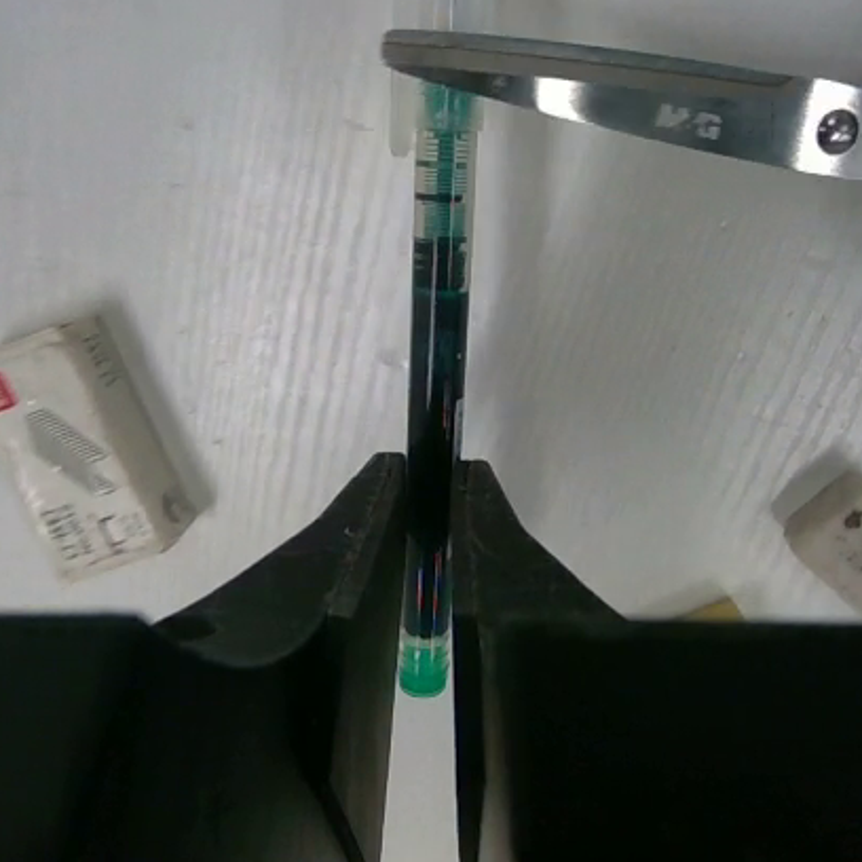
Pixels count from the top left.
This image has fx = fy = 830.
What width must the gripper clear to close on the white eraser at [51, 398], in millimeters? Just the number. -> 31
